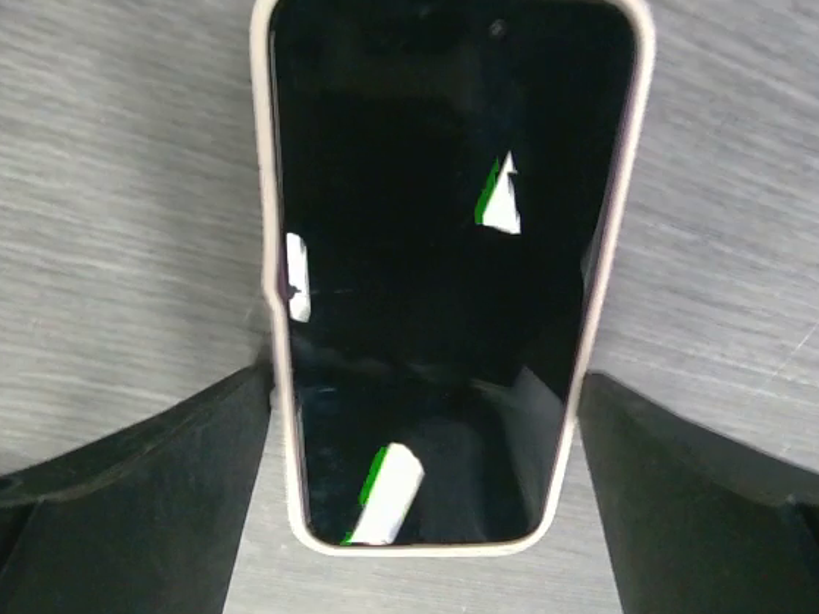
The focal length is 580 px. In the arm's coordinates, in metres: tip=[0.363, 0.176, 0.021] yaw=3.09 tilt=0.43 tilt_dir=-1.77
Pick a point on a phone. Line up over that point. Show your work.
Phone: at (450, 258)
Going straight down, the gripper lands at: (419, 385)
Gap right in the image ~ 0.007 m
Gap up in the image ~ 0.036 m
Image right, in the arm's axes = (cos(yaw), sin(yaw)) = (cos(3.09), sin(3.09)) = (-0.999, 0.052)
Image up, in the arm's axes = (-sin(yaw), cos(yaw)) = (-0.052, -0.999)
Move = gap right * image right + gap up * image up = 0.007 * (-0.999, 0.052) + 0.036 * (-0.052, -0.999) = (-0.009, -0.036) m
Target = tip + move = (0.363, 0.176) + (-0.009, -0.036) = (0.354, 0.140) m
Distance to move = sqrt((-0.009)**2 + (-0.036)**2) = 0.037 m
Lined up already (within 0.02 m)? 0.037 >= 0.02, so no
